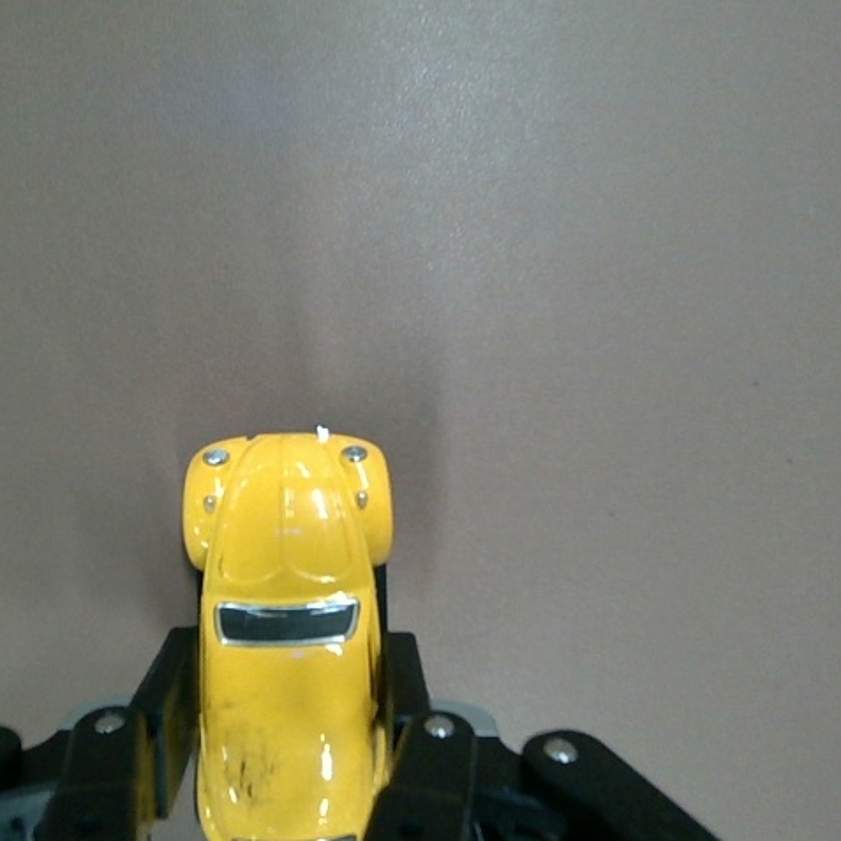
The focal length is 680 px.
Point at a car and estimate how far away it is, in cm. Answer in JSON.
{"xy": [288, 614], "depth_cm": 13.2}
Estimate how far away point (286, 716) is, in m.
0.129
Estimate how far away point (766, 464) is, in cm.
17.2
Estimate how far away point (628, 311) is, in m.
0.169
